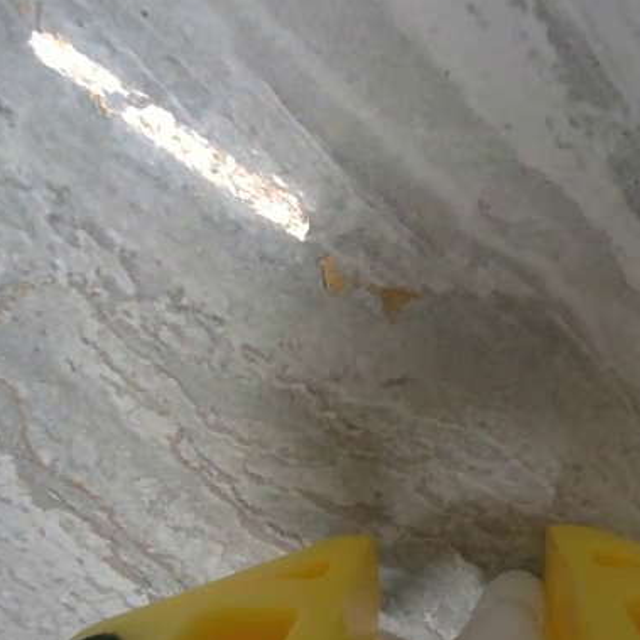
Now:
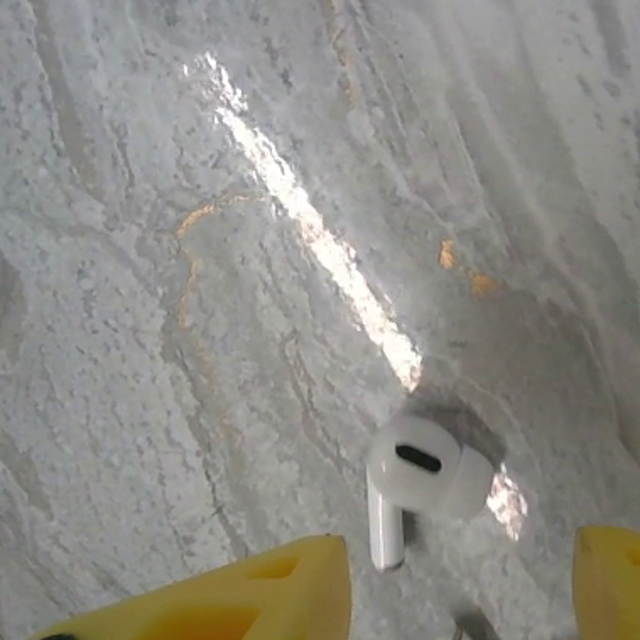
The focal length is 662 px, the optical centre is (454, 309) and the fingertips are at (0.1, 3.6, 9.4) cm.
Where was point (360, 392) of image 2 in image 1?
[296, 473]
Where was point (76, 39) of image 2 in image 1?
out of view
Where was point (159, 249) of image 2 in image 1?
out of view
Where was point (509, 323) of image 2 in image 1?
[451, 336]
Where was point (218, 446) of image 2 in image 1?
[157, 578]
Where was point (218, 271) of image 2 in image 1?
[49, 388]
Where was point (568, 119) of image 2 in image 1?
[429, 27]
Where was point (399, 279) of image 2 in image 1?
[283, 326]
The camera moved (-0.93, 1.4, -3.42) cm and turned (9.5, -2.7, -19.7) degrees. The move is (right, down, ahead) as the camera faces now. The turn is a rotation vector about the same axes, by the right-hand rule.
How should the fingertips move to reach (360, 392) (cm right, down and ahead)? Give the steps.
Match in image 1: (296, 473)
Lens distortion: small
With the camera's turn undone = (296, 473) rotated by (-9.5, 2.7, 19.7) degrees = (255, 529)
Disparity in y = 529 - 392 = 137 px
Pixels from centre = 529 - 309 = 220 px
Depth = (focal length * move down - pixels from centre * move ahead) / disparity = (662 * 1.4 - 220 * (-3.42)) / 137 = (926.8 - (-752.4)) / 137 = 1679.2 / 137 = 12.3 cm
Right of the camera = (x - centre x) * depth / focal length = (360 - 454) * 12.3 / 662 = -1.7 cm
Down from the camera = (y - centre y) * depth / focal length = (392 - 309) * 12.3 / 662 = 1.5 cm
From the fingertips = (right, down, depth) - fingertips = (-1.7, 1.5, 12.3) - (0.1, 3.6, 9.4) = (-1.8, -2.1, 2.9) cm
Between the fingers? no
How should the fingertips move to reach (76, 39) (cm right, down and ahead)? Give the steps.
Match in image 1: out of view, so can't triangulate
Estimated depth ≈ 11.9 cm
Right of the camera = (x - centre x) * depth / focal length = (76 - 454) * 11.9 / 662 = -6.8 cm
Down from the camera = (y - centre y) * depth / focal length = (39 - 309) * 11.9 / 662 = -4.9 cm
From the fingertips = (right, down, depth) - fingertips = (-6.8, -4.9, 11.9) - (0.1, 3.6, 9.4) = (-6.9, -8.5, 2.5) cm
Between the fingers? no
